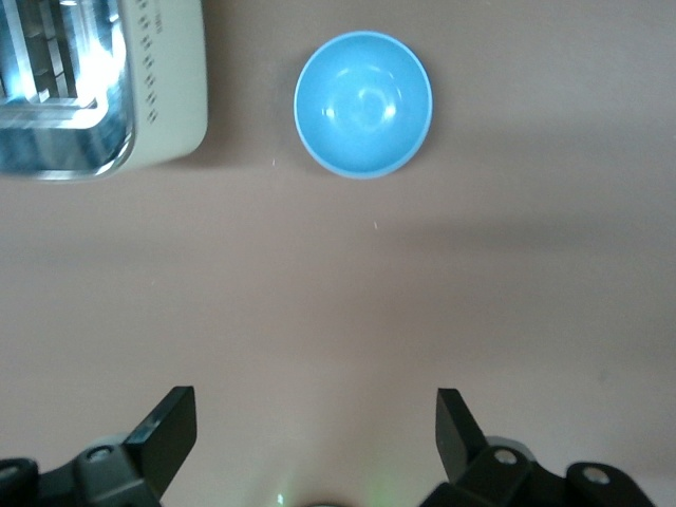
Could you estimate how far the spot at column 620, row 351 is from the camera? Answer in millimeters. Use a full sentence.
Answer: Relative to the camera, the spot at column 620, row 351 sits at a depth of 527mm.
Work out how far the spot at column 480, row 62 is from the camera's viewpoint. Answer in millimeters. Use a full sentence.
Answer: From the lens, the spot at column 480, row 62 is about 433mm away.
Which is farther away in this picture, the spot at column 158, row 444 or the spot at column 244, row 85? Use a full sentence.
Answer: Measured from the camera, the farther of the spot at column 158, row 444 and the spot at column 244, row 85 is the spot at column 244, row 85.
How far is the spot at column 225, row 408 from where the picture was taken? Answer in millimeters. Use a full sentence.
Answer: The spot at column 225, row 408 has a depth from the camera of 587mm.
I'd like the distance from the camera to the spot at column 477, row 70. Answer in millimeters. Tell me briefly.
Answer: The spot at column 477, row 70 sits 435mm from the camera.
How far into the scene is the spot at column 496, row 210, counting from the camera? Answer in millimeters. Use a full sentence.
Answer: The range from the camera to the spot at column 496, row 210 is 480mm.
